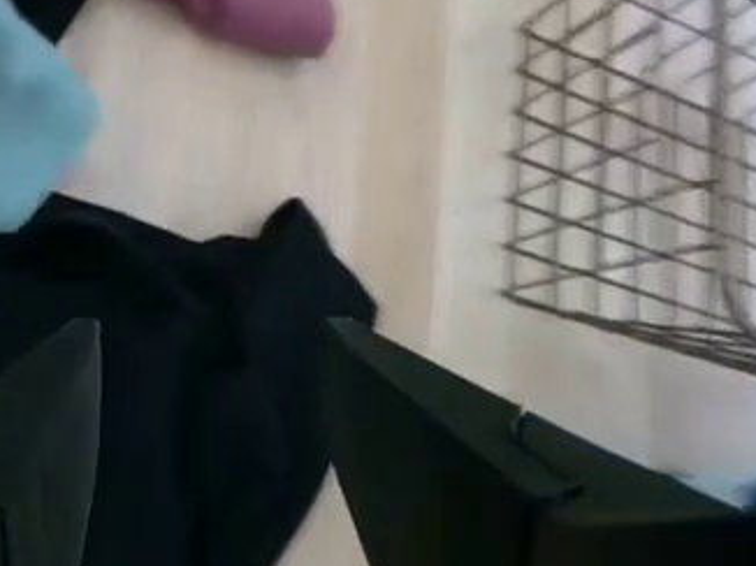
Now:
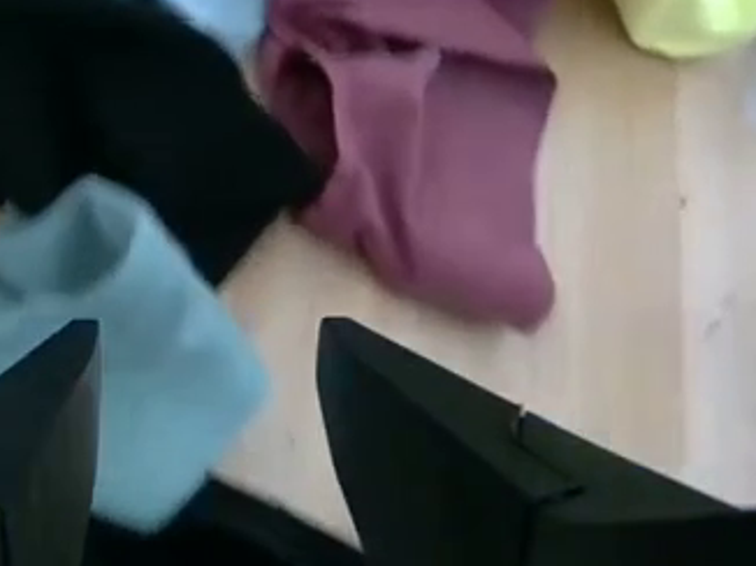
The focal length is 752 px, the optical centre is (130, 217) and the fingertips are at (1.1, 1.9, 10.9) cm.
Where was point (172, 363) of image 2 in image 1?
[6, 98]
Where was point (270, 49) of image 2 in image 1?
out of view
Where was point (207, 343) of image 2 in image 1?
[39, 79]
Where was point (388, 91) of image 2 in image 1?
out of view
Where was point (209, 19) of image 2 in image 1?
out of view
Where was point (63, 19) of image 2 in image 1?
out of view
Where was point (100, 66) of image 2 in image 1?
out of view
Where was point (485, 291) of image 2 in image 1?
[285, 28]
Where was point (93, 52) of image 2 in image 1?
out of view
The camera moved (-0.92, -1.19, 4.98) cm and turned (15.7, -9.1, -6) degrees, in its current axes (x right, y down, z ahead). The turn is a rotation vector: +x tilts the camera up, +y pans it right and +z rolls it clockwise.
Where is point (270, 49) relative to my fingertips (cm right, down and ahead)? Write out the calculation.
In image 1: out of view, so can't triangulate
Estimated depth ~ 32.3 cm
Right of the camera = (x - centre x) * depth / focal length = (270 - 130) * 32.3 / 752 = 6.0 cm
Down from the camera = (y - centre y) * depth / focal length = (49 - 217) * 32.3 / 752 = -7.2 cm
From the fingertips = (right, down, depth) - fingertips = (6.0, -7.2, 32.3) - (1.1, 1.9, 10.9) = (4.9, -9.1, 21.4) cm
Between the fingers? no
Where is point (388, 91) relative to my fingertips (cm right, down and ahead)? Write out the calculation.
In image 1: out of view, so can't triangulate
Estimated depth ~ 28.9 cm
Right of the camera = (x - centre x) * depth / focal length = (388 - 130) * 28.9 / 752 = 9.9 cm
Down from the camera = (y - centre y) * depth / focal length = (91 - 217) * 28.9 / 752 = -4.8 cm
From the fingertips = (right, down, depth) - fingertips = (9.9, -4.8, 28.9) - (1.1, 1.9, 10.9) = (8.8, -6.7, 18.0) cm
Between the fingers? no
